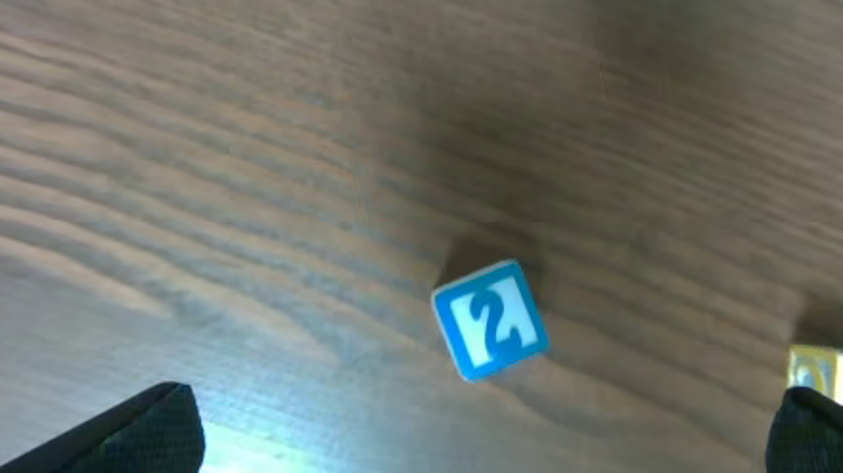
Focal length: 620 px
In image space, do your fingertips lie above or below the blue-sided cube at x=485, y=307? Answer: below
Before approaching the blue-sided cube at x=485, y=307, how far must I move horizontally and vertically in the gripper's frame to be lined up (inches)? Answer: right 0.1 / down 1.8
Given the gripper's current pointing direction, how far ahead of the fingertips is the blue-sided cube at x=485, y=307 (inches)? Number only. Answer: 3.6
